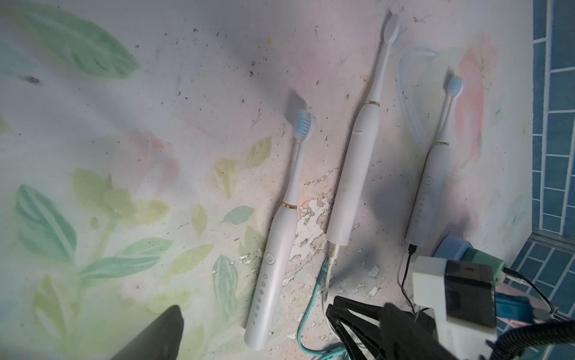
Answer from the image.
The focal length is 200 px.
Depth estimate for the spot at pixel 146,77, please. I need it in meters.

0.13 m

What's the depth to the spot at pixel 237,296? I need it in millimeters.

196 mm

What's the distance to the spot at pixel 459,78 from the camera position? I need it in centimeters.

26 cm

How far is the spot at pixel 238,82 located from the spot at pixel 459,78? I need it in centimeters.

29 cm

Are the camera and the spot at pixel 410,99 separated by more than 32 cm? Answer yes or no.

No

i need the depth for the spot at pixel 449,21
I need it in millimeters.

235 mm

